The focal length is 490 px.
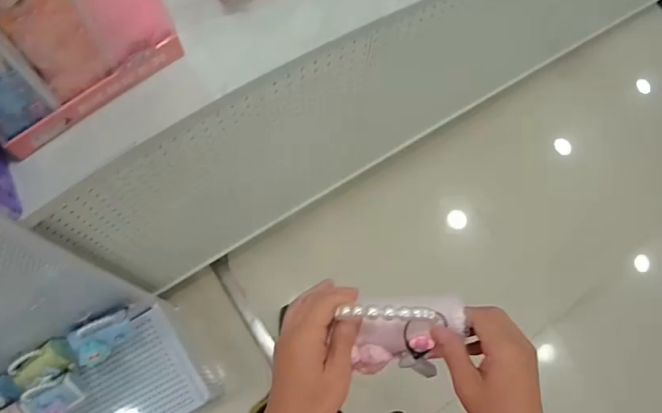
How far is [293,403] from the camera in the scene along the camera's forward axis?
1.240 feet

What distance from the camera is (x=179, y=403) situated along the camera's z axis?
1165mm

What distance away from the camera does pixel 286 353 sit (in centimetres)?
39.2

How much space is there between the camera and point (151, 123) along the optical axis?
25.10 inches

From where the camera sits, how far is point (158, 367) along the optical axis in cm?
116.3

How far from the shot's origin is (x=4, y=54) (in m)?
0.453

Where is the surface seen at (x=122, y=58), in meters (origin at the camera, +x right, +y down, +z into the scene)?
(-0.270, -0.195, 0.581)

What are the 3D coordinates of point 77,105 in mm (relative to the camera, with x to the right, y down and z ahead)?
(-338, -138, 588)

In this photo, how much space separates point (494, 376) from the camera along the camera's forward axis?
1.263ft

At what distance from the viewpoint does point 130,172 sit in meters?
0.714

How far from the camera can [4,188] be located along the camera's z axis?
53.9cm
